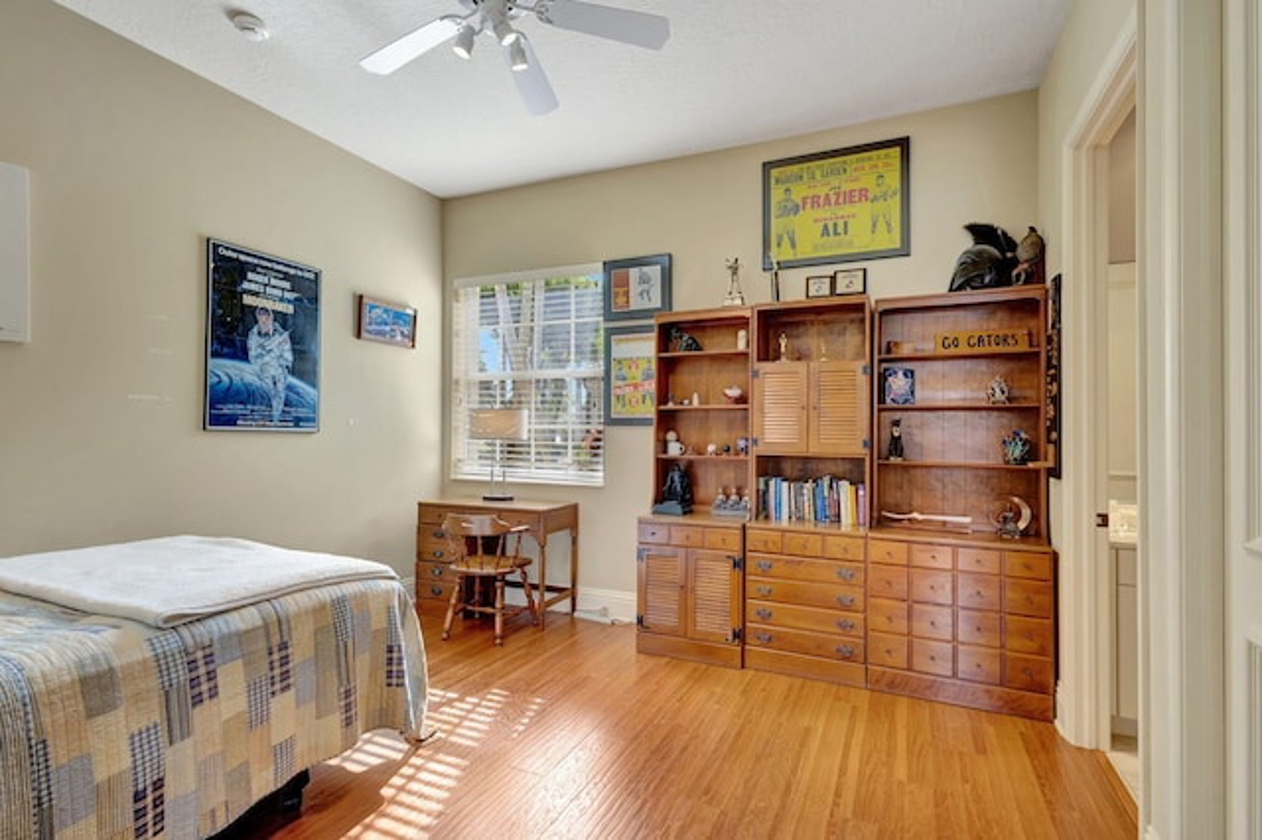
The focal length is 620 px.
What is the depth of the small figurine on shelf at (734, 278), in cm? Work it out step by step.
Endpoints: (734, 257), (734, 305)
True size ≈ 29.0 cm
Size in pixels = 305 − 257 = 48 px
Distance from the camera = focal length × true size / size in pixels = 620 × 29.0 / 48 = 374.6 cm
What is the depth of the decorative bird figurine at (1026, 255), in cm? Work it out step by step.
Endpoints: (1030, 225), (1028, 284)
True size ≈ 27.7 cm
Size in pixels = √((1030 − 1028)² + (284 − 225)²) = 59 px
Distance from the camera = focal length × true size / size in pixels = 620 × 27.7 / 59 = 291.1 cm
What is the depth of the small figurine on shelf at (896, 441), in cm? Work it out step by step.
Endpoints: (895, 418), (895, 460)
True size ≈ 22.5 cm
Size in pixels = 460 − 418 = 42 px
Distance from the camera = focal length × true size / size in pixels = 620 × 22.5 / 42 = 332.1 cm
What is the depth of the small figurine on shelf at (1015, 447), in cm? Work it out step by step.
Endpoints: (1017, 428), (1017, 465)
True size ≈ 17.6 cm
Size in pixels = 465 − 428 = 37 px
Distance from the camera = focal length × true size / size in pixels = 620 × 17.6 / 37 = 294.9 cm
